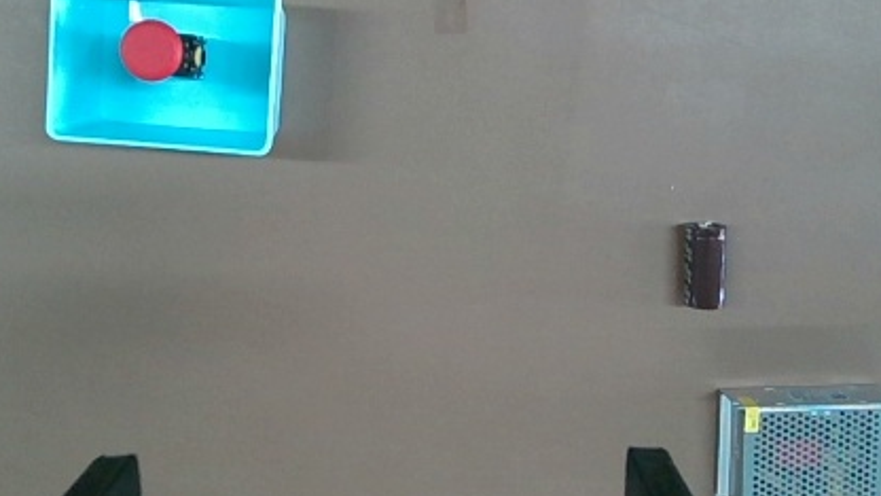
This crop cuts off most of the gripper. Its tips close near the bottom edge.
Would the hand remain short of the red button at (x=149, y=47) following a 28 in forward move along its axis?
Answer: No.
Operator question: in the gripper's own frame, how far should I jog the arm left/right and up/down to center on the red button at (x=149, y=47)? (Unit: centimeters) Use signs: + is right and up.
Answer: -17.1, 10.2
